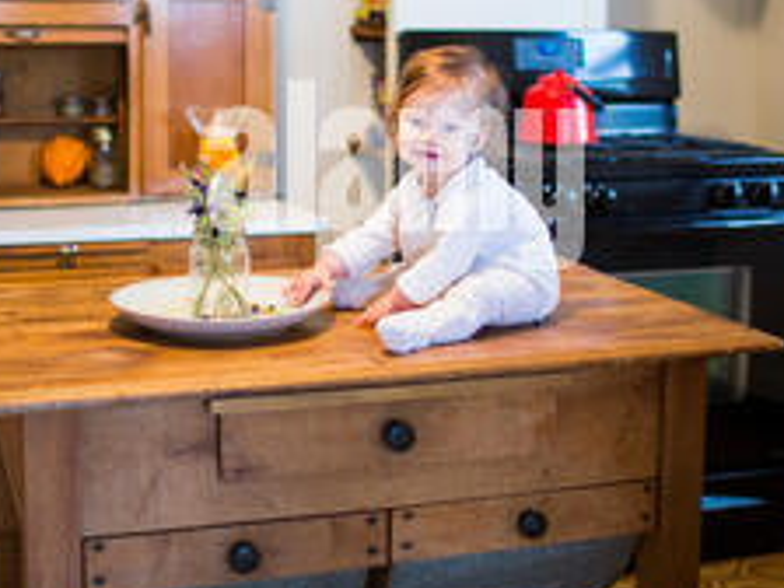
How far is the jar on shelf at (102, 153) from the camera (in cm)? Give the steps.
Edge pixels: (102, 124), (102, 189)
Actual size ≈ 17.8 cm
Size in the image = 189 - 124 = 65 px
Focal length ≈ 1450 px
Distance = focal length × actual size / size in the image = 1450 × 17.8 / 65 = 397.1 cm
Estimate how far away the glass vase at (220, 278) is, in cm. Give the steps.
Edge pixels: (220, 238), (220, 319)
Actual size ≈ 12.7 cm
Size in the image = 319 - 238 = 81 px
Distance = focal length × actual size / size in the image = 1450 × 12.7 / 81 = 227.3 cm
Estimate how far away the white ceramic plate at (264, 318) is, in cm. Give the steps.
Edge pixels: (110, 305), (330, 305)
Actual size ≈ 34.3 cm
Size in the image = 330 - 110 = 220 px
Distance = focal length × actual size / size in the image = 1450 × 34.3 / 220 = 226.1 cm
